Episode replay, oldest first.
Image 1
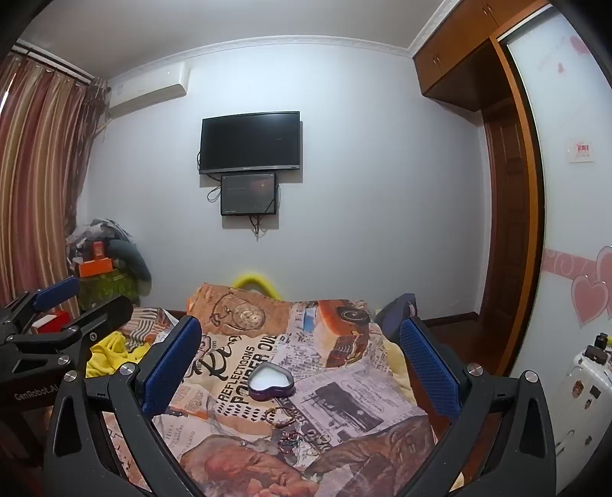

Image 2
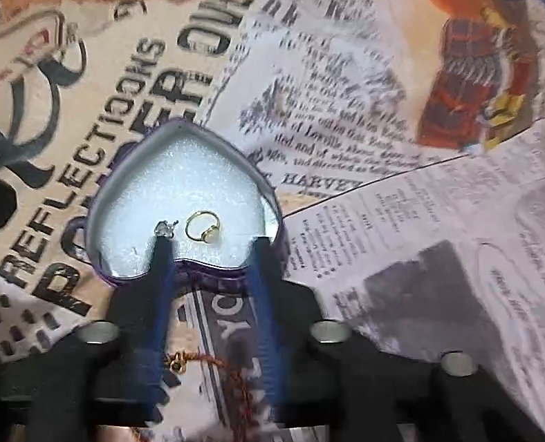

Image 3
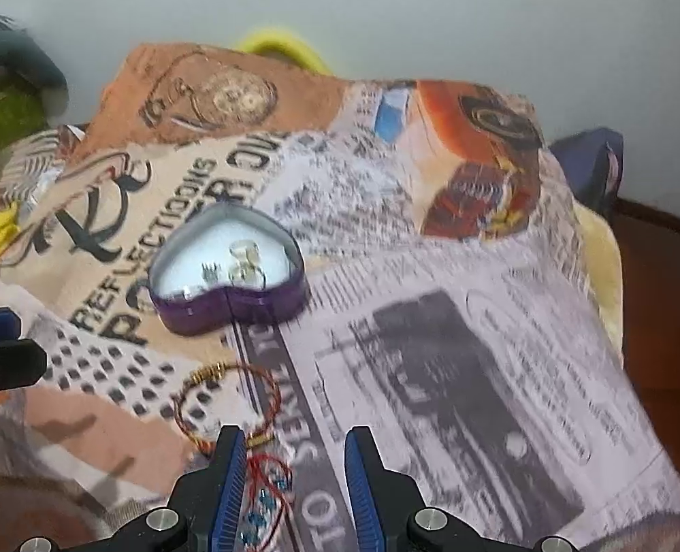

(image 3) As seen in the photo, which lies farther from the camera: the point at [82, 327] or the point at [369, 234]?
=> It's the point at [369, 234].
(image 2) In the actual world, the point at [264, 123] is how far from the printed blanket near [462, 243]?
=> It comes to 0.14 m.
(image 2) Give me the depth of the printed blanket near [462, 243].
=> It's about 0.22 m away.
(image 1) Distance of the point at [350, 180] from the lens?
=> I'd say 1.62 m.
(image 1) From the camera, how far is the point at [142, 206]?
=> The depth is 1.62 m.
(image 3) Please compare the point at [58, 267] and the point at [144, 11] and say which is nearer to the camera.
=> The point at [58, 267] is the nearer one.
